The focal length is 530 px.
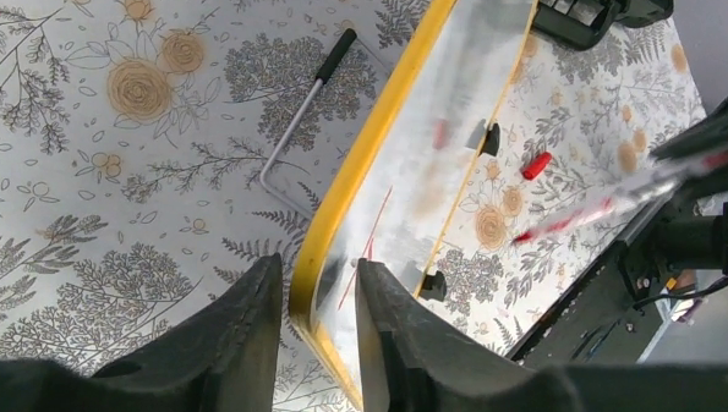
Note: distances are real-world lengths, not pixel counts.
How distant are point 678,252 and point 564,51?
26.8 centimetres

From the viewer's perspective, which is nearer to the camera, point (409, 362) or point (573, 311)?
point (409, 362)

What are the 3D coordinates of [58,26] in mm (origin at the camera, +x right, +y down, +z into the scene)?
(-182, -107, 298)

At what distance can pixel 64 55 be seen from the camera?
29.9cm

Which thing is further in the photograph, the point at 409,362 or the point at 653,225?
the point at 653,225

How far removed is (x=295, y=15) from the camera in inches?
15.62

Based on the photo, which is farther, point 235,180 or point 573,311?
point 573,311

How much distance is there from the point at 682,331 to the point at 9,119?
74.7 centimetres

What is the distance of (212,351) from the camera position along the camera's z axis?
0.079m

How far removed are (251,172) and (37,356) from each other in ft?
0.559

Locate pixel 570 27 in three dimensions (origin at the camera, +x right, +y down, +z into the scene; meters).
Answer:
(0.216, -0.188, 0.567)

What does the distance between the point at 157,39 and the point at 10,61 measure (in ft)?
0.285

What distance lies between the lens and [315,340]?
0.150 meters

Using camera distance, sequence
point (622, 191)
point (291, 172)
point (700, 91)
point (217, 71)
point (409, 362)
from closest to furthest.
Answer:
1. point (409, 362)
2. point (622, 191)
3. point (217, 71)
4. point (291, 172)
5. point (700, 91)

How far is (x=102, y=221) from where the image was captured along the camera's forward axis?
0.302m

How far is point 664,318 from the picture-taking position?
2.155 ft

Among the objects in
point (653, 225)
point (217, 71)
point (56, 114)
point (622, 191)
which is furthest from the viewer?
point (653, 225)

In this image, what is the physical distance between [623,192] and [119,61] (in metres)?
0.287

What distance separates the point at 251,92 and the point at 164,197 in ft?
0.323

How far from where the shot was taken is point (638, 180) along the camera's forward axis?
18.8 cm

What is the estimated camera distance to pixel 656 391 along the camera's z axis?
0.113ft

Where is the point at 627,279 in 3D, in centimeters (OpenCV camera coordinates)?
(29.5, 8.3, 61.2)

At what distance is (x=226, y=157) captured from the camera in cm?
35.3
